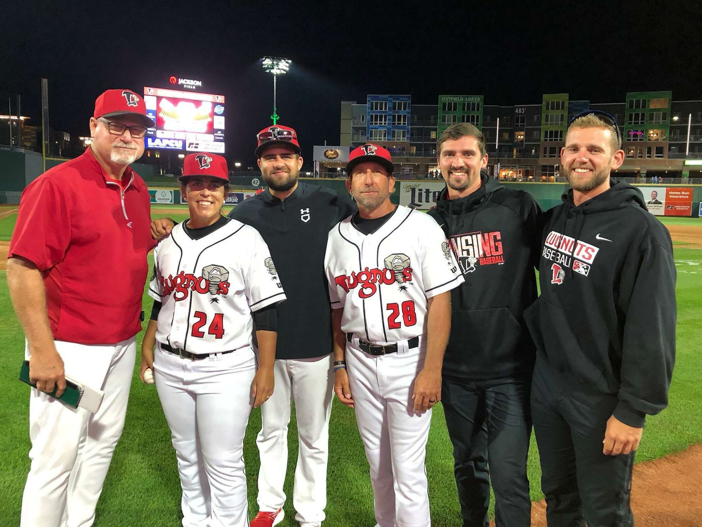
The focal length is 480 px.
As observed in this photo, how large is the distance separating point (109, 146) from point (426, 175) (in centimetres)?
5942

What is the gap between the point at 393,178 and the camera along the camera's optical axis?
2647 mm

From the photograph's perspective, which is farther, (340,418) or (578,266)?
(340,418)

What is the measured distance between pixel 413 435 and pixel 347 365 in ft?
1.65

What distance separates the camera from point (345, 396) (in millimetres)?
2664

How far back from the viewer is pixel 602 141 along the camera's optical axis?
2.28m

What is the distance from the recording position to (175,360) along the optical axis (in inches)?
93.5

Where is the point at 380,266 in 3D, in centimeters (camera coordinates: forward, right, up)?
(244, 15, -2)

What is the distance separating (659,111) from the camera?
62.3 meters

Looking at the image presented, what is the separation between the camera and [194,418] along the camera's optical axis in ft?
7.90

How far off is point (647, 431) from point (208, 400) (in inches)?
150

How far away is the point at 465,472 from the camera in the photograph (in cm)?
269

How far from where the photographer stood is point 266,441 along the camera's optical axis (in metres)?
2.90

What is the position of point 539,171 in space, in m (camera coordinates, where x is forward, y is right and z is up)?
(64.32, 25.00, 12.26)

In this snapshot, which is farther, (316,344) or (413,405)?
(316,344)

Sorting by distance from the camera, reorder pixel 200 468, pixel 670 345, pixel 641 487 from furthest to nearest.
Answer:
1. pixel 641 487
2. pixel 200 468
3. pixel 670 345

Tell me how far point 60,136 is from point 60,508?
3430 inches

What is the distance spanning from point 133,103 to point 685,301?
9869mm

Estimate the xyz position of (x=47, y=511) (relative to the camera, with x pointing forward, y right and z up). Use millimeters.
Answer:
(2175, -1407, -1148)

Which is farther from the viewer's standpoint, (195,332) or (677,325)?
(677,325)

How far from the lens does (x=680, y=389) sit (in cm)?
511

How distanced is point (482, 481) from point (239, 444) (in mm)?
1364

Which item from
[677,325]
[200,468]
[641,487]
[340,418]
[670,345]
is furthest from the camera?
[677,325]
